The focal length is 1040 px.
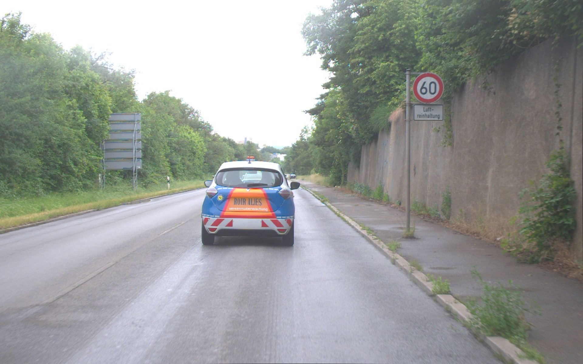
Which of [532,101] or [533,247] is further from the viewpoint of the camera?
[532,101]

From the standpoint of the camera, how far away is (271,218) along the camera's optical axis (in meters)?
17.9

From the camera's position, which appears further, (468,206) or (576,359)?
(468,206)

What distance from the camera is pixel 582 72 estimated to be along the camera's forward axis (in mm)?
14634

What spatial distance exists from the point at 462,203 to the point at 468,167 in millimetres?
950

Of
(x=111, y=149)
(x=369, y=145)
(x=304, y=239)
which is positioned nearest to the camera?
(x=304, y=239)

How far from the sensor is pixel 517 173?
18.4 meters

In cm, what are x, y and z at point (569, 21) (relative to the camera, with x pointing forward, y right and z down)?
(1481, 399, -222)

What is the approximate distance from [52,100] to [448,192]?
26.2 m

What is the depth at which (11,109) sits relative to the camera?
131 feet

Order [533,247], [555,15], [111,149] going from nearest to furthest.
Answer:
[555,15] < [533,247] < [111,149]

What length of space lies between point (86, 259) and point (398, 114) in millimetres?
24983

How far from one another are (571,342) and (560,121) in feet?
25.5

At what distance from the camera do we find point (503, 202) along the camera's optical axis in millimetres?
19504

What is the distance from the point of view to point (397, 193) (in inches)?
1496

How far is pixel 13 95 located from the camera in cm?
4025

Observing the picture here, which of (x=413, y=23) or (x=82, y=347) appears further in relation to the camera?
(x=413, y=23)

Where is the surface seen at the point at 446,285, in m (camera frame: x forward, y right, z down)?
(11.79, 1.78, 1.21)

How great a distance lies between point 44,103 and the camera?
4316cm

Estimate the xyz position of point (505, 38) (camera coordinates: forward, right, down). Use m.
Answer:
(17.96, 3.72, -2.40)

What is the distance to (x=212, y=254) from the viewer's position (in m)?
17.9

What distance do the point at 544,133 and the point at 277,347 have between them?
922 cm

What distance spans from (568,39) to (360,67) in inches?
1240
